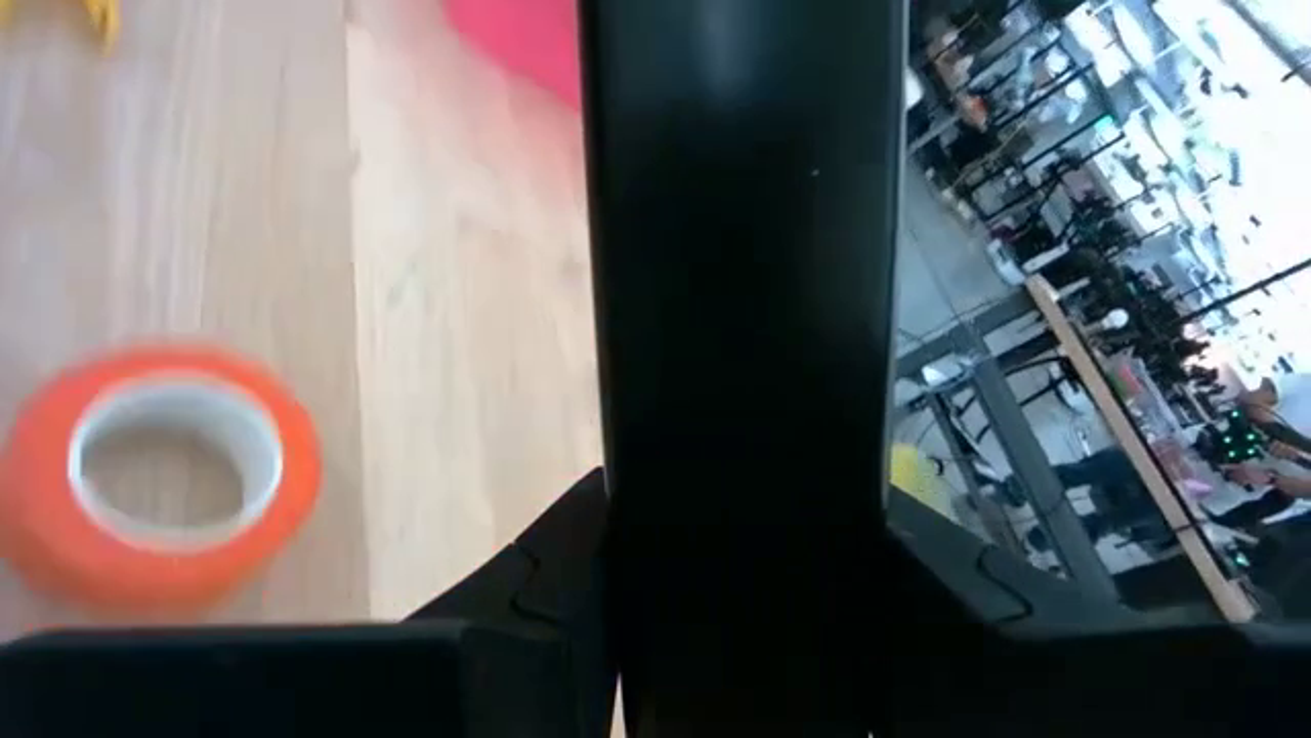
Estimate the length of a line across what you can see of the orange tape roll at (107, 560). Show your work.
Actual span ≈ 6.3 cm
Opposite edges: (159, 349), (159, 609)
Span in the image = 609 - 349 = 260 px
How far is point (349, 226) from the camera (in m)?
0.26
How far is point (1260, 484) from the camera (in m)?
2.30
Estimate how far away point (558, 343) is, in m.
0.32
